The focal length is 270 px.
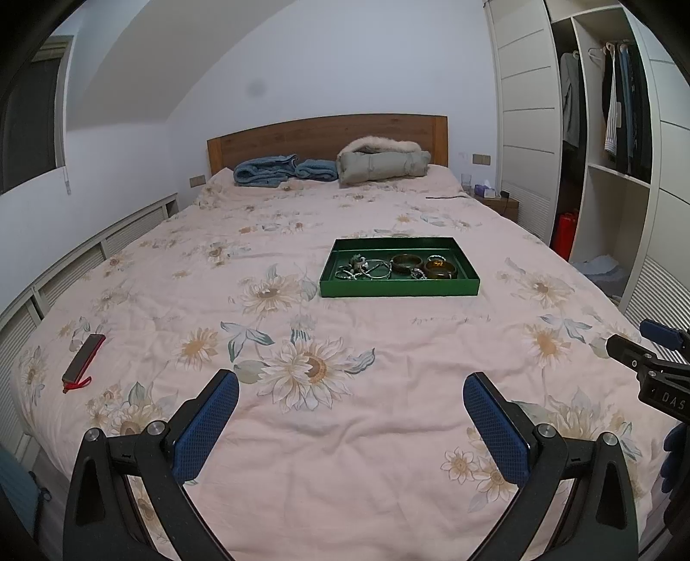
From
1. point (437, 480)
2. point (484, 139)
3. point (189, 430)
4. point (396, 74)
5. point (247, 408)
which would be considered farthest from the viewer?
point (484, 139)

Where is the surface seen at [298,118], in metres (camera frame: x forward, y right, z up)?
(1.609, -0.384, 1.285)

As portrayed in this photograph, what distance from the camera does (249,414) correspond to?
10.86 inches

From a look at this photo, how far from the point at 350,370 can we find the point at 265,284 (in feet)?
0.963

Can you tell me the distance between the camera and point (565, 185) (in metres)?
1.110

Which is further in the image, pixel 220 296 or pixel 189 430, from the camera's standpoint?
pixel 220 296

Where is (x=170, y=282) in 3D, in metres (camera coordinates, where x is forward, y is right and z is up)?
(0.586, -0.478, 0.031)

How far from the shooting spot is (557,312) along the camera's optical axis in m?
0.383

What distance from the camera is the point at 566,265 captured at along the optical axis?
1.791ft

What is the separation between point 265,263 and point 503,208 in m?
1.662

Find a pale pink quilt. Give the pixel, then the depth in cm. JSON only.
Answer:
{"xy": [345, 453], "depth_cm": 23.9}

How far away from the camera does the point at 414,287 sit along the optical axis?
0.463 m

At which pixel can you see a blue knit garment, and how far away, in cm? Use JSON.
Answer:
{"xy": [285, 171], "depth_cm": 149.5}

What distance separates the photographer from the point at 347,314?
17.20 inches

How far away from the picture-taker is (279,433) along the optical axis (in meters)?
0.258

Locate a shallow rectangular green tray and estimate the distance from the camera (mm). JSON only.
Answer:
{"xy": [399, 288], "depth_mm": 467}

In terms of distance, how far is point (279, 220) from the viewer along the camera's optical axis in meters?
0.956

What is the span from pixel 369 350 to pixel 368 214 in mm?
685

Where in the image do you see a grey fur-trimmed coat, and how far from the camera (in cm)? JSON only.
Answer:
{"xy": [382, 162], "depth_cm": 134.8}

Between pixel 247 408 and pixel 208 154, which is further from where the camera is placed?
pixel 208 154

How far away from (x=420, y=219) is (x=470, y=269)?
0.429m

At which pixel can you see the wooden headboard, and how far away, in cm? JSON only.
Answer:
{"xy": [328, 136], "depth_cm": 165.5}

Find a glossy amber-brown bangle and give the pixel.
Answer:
[440,271]
